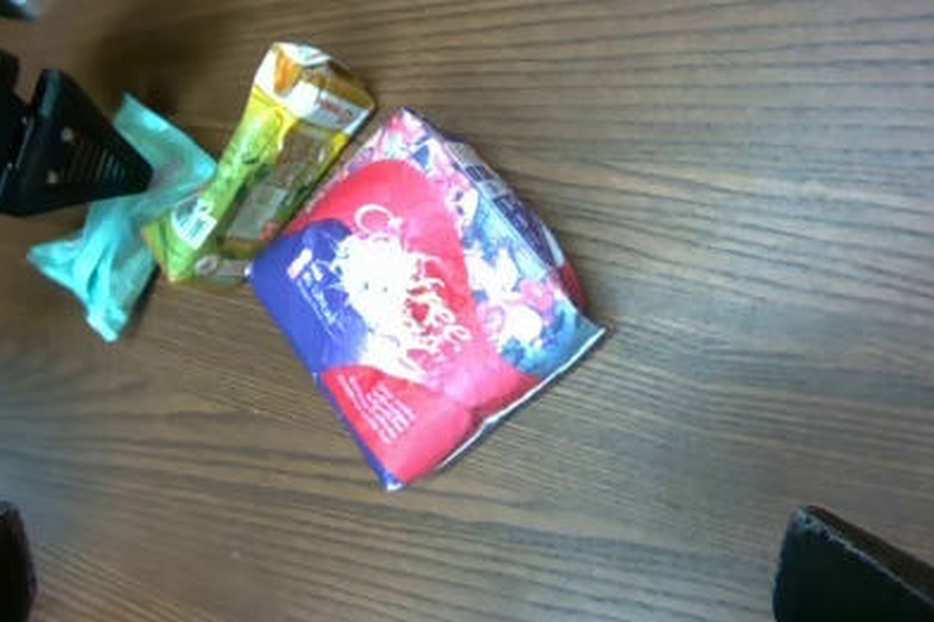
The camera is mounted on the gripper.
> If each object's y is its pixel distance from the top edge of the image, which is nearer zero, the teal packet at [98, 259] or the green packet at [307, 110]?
The green packet.
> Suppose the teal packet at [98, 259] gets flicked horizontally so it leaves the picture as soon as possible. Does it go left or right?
Left.
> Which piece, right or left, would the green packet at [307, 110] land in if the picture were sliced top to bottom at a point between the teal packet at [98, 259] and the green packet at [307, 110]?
Right.
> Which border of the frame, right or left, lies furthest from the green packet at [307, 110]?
Right.
